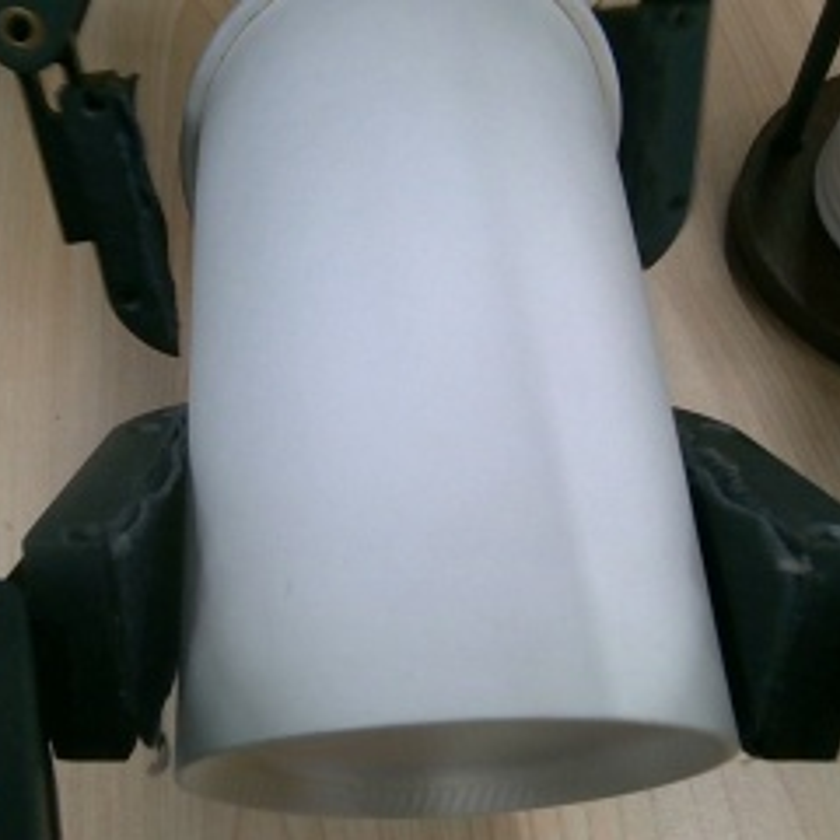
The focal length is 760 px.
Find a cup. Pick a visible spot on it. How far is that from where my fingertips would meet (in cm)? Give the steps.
Where the fingertips would meet: at (415, 464), depth: about 11.2 cm
Cup: at (439, 439), depth: about 6.6 cm
Ahead = object depth - fingertip depth = 6.6 - 11.2 = -4.6 cm
Right of the fingertips: about -0.2 cm
Down from the fingertips: about -0.5 cm
Total distance = sqrt(ahead^2 + right^2 + down^2) = sqrt((-4.6)^2 + (-0.2)^2 + (-0.5)^2) = 4.6 cm
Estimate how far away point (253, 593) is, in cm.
6.7
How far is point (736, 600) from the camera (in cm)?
7.2
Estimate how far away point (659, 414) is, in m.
0.077
